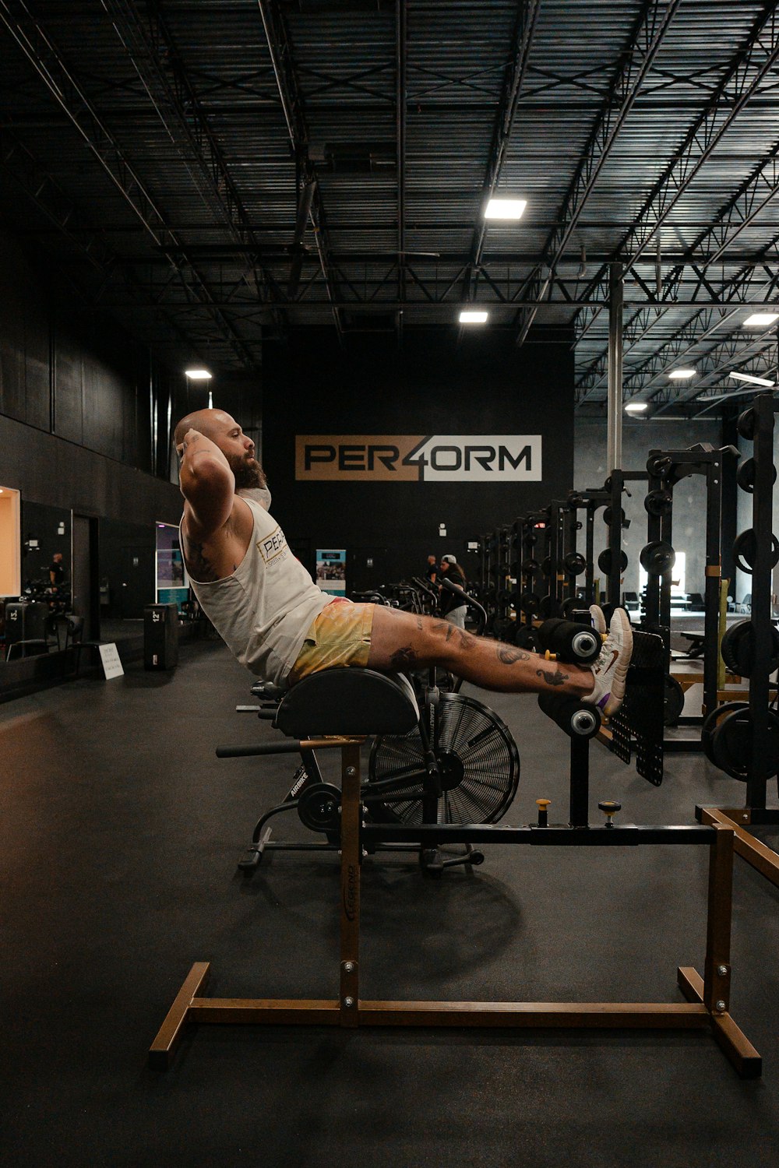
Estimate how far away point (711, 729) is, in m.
3.318
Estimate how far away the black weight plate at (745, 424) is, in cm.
353.3
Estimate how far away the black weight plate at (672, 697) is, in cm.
530.9
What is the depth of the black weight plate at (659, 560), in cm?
556.6
